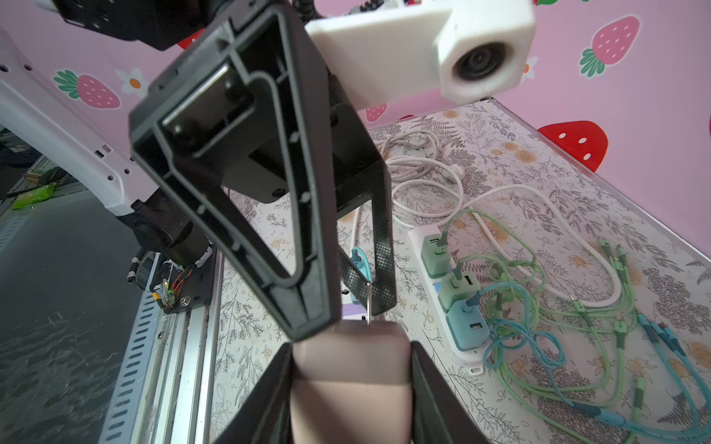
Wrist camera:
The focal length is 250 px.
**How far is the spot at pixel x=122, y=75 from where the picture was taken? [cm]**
51.2 centimeters

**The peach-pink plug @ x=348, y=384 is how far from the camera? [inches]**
3.2 inches

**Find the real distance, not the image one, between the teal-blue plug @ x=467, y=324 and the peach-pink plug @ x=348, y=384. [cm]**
23.5 centimeters

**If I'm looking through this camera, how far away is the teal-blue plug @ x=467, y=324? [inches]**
10.7 inches

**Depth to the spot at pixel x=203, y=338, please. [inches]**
14.6 inches

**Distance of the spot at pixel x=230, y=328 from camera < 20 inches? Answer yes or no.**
yes

